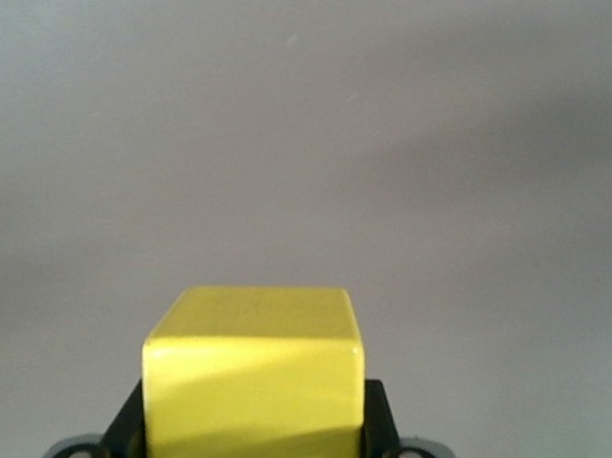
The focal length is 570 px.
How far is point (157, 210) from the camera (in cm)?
50.0
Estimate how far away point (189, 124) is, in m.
0.473
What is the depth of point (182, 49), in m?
0.451
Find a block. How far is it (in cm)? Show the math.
Position in the image: (253, 408)
Edge pixels: (145, 415), (362, 415)
Size in the image = 362 - 145 = 217 px
Real size ~ 5.1 cm
Depth = focal length * real size / size in the image = 570 * 5.1 / 217 = 13.4 cm
